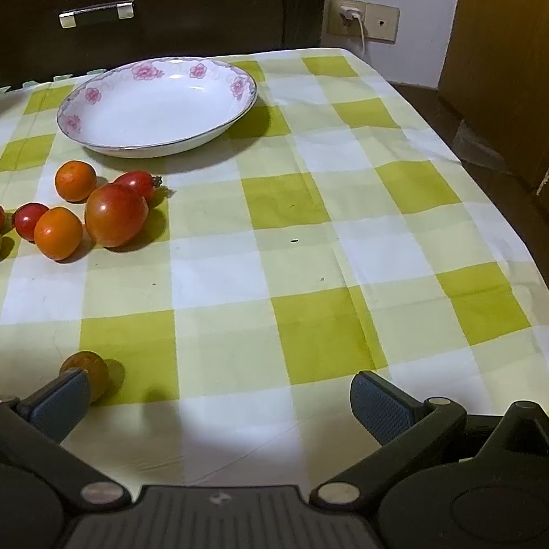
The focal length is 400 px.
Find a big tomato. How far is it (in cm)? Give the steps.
Location: (115, 216)
Endpoints: (94, 243), (134, 187)
Size in the image = √((134 - 94)² + (243 - 187)²) = 69 px
True size ≈ 4.4 cm
Depth = focal length · true size / size in the image = 400 · 4.4 / 69 = 25.5 cm
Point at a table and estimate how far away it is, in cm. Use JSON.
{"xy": [379, 208], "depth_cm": 27.8}
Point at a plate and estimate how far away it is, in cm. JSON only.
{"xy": [157, 108], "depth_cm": 36.7}
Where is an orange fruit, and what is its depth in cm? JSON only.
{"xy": [58, 233], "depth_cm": 24.3}
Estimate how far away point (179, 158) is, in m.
0.324
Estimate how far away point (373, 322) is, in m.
0.219
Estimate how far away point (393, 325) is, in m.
0.217
